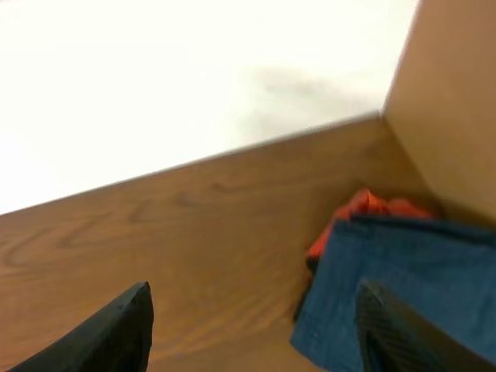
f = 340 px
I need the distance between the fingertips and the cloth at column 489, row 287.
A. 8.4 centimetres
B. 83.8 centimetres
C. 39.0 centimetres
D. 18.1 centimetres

C

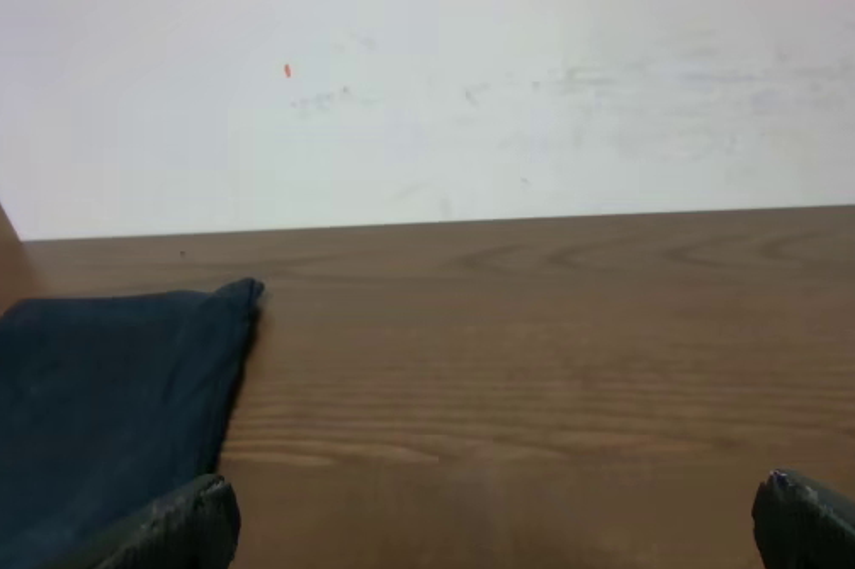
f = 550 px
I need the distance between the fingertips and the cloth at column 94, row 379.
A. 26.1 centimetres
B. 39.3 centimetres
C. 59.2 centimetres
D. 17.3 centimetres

B

